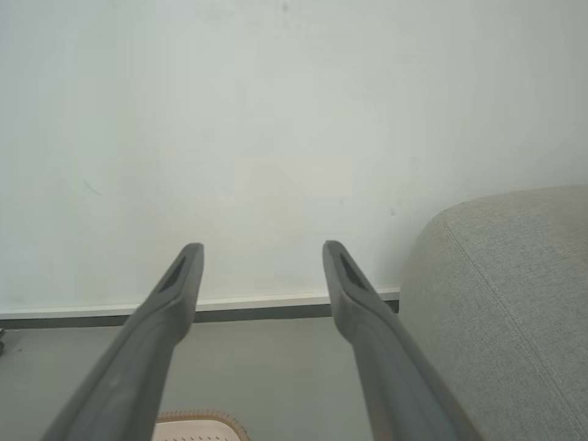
Need depth of the point at 84,99 from the camera.
(a) 459 mm
(b) 325 mm
(c) 648 mm
(d) 230 mm
(a) 459 mm
How far does the point at 157,98 lie from the point of view of this shot?
(a) 129 mm
(b) 300 mm
(c) 197 mm
(d) 458 mm
(d) 458 mm
Is the point at 481,389 nearer to the camera than the point at 171,169, or the other way round?
(a) the point at 481,389
(b) the point at 171,169
(a) the point at 481,389
Tell me how far into the scene the point at 218,142 sits, measured from the camera.
(a) 325 mm
(b) 492 mm
(b) 492 mm
If I'm looking through this camera, how far away is the point at 22,372?
(a) 646 mm
(b) 312 mm
(a) 646 mm
The point at 548,67 is how far from the camera?
(a) 210 mm
(b) 428 mm
(b) 428 mm
what's the real distance the point at 481,389 to the point at 548,67
(a) 443 mm
(b) 713 mm
(c) 275 mm
(a) 443 mm
Distance from the point at 84,99 to the point at 218,142?
(a) 335 mm
(b) 229 mm
(b) 229 mm
